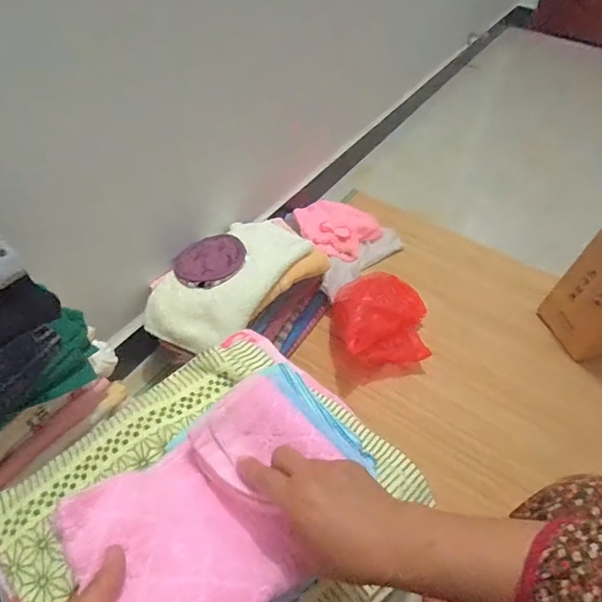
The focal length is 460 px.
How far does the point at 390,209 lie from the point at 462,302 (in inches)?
15.81

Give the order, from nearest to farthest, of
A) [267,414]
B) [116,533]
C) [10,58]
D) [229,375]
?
1. [116,533]
2. [267,414]
3. [229,375]
4. [10,58]

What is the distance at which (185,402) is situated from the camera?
53.4cm

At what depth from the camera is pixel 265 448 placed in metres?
0.428

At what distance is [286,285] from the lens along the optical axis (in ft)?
2.886

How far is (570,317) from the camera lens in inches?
39.65

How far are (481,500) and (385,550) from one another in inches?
22.03

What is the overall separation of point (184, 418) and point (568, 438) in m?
0.760

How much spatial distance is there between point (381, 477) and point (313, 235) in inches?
29.06

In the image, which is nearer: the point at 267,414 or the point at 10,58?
the point at 267,414

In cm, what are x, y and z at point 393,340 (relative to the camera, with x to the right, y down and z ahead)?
(18.2, 7.8, 90.4)

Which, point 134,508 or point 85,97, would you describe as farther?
point 85,97

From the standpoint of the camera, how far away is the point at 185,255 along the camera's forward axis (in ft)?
2.980

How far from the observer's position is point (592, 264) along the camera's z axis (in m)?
0.899

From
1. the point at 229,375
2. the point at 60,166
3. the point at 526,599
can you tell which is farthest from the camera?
the point at 60,166

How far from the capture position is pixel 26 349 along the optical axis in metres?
0.513

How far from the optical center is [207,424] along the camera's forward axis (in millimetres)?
426

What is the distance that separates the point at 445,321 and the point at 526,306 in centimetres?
18.6

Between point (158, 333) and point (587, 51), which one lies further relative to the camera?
point (587, 51)

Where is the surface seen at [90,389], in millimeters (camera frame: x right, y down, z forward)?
(-292, 122, 637)

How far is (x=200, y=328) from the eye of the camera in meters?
0.800

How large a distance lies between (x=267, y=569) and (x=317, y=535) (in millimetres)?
71

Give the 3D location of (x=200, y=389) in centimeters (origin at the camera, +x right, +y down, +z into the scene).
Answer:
(-12.1, 10.6, 55.2)
